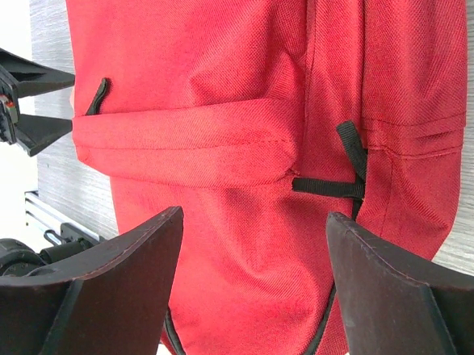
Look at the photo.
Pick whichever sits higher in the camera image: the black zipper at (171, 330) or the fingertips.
the fingertips
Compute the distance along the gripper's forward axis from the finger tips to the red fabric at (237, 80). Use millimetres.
77 mm
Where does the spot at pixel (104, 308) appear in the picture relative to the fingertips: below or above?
below
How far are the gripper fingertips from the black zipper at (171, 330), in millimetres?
207 mm
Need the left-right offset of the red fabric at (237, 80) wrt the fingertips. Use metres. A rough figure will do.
left: 0.01 m
